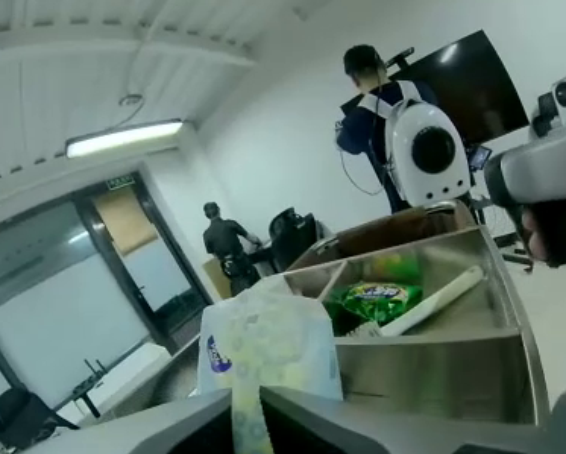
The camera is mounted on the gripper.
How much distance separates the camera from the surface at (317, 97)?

245 cm

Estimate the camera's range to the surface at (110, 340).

194 cm

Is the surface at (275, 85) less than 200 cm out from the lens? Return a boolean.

false

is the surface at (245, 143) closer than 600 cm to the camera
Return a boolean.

true

